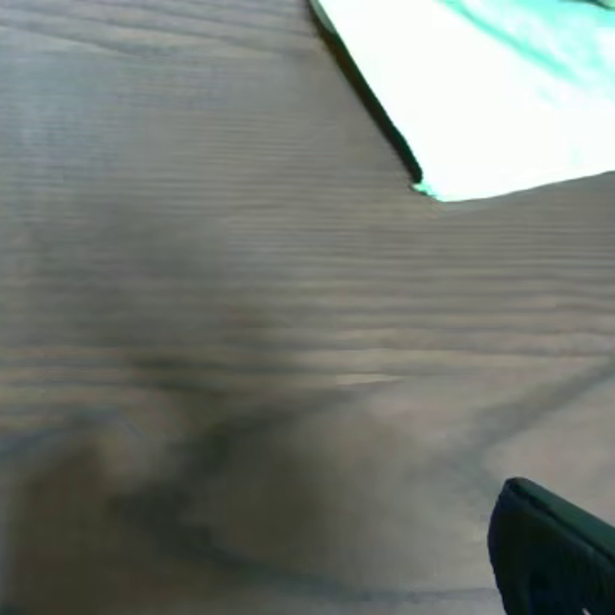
How far does the hand have to reach forward to get level with the cloth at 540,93 (mm)? Leave out the unit.
Answer:
266
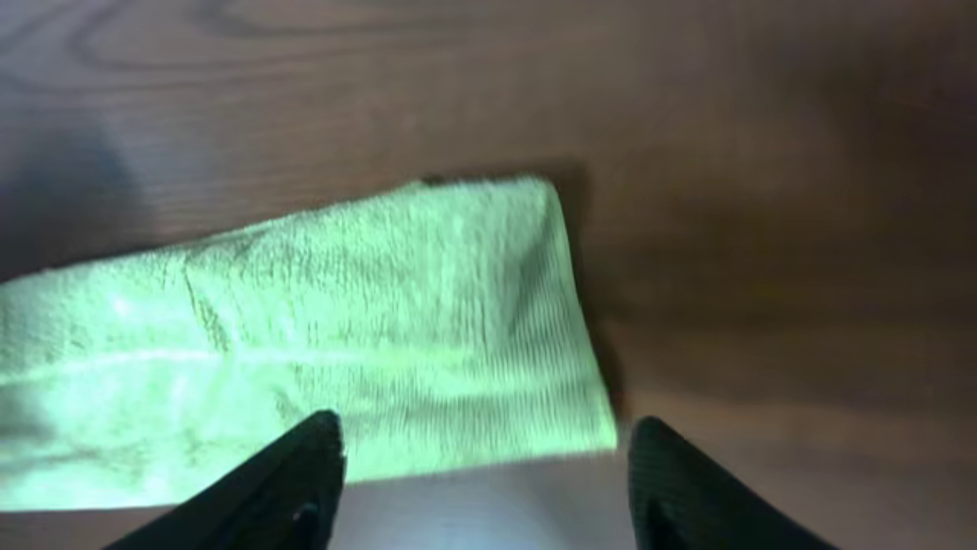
How far does the hand have to reach forward to get level with the cloth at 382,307 (mm)? Leave out the unit.
Answer:
101
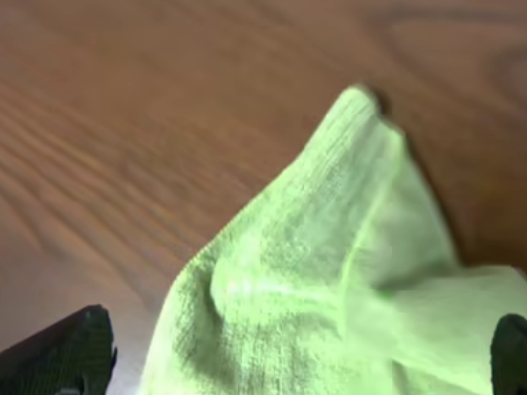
How far does the hand have to reach forward to get level with the cloth at 329,315 (mm)? Leave out the unit.
Answer:
131
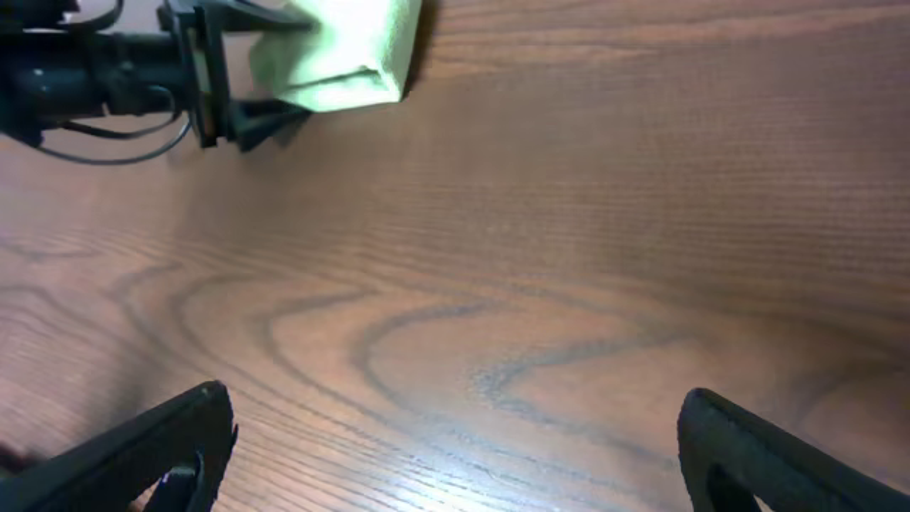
How far does the hand have to reach forward to get level with the cloth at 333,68 (mm)? Leave out the unit.
Answer:
319
